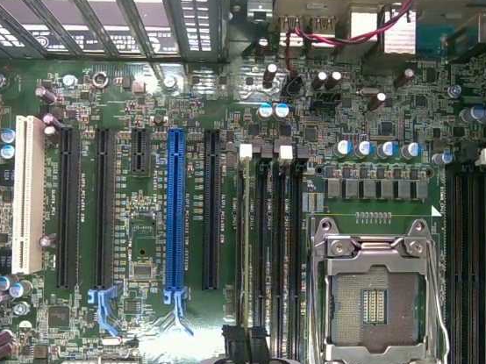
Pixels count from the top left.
the empty processor socket seen at [374, 303] grasp width (mm) ... 48
depth reading for the ram seen at [246, 246] (mm) ... 197
sensor-to-empty processor socket seen at [374, 303] distance (mm) ... 201
